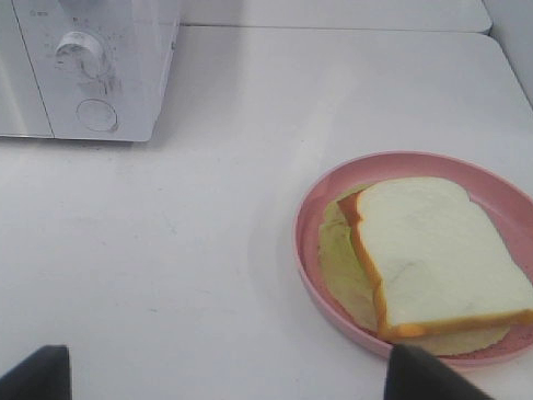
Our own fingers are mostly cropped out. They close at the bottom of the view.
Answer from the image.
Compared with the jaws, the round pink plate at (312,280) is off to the right.
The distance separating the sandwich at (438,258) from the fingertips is 30 centimetres.
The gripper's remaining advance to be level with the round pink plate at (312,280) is 28 centimetres.
